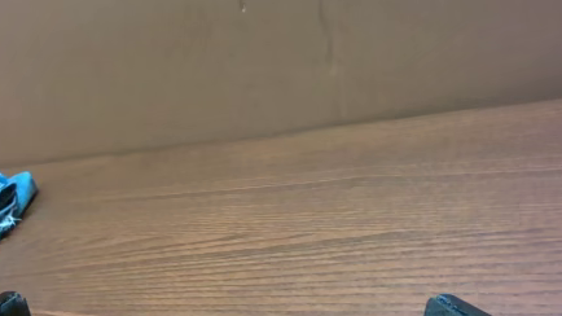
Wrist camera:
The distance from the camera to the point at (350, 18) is 55.7 centimeters.
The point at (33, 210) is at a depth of 62.6 centimeters.
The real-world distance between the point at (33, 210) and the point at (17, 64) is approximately 27.6 centimeters.
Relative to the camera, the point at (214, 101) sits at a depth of 66.1 centimeters.
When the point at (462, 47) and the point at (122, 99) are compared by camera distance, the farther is the point at (122, 99).
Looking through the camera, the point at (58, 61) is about 67.9 centimeters away.
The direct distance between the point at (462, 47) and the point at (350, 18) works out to 14.3 centimeters.
